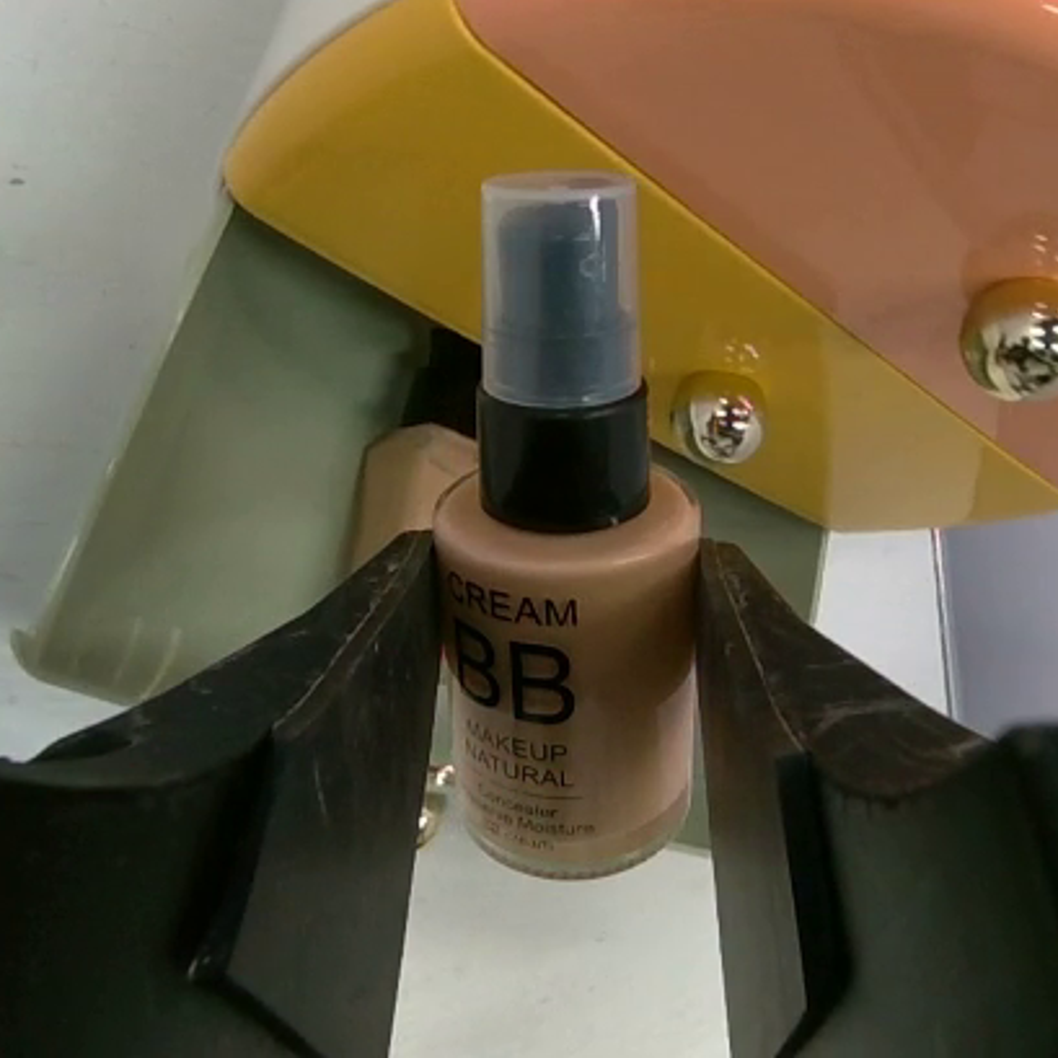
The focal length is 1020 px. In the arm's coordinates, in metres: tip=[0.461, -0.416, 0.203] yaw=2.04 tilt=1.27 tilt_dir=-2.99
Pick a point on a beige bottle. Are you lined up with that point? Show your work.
Beige bottle: at (565, 547)
Going straight down, the gripper lands at: (569, 561)
Error right in the picture ≈ -0.015 m
Error up in the picture ≈ -0.001 m
Picture right, in the arm's axes = (cos(yaw), sin(yaw)) = (cos(2.04), sin(2.04)) = (-0.452, 0.892)
Picture up, in the arm's axes = (-sin(yaw), cos(yaw)) = (-0.892, -0.452)
Move = error right × picture right + error up × picture up = -0.015 × (-0.452, 0.892) + (-0.001) × (-0.892, -0.452) = (0.008, -0.013) m
New position = tip + move = (0.461, -0.416) + (0.008, -0.013) = (0.469, -0.429) m
Distance to move = √(0.008² + (-0.013)²) = 0.015 m
Lined up (within 0.02 m)? 0.015 < 0.02, so yes
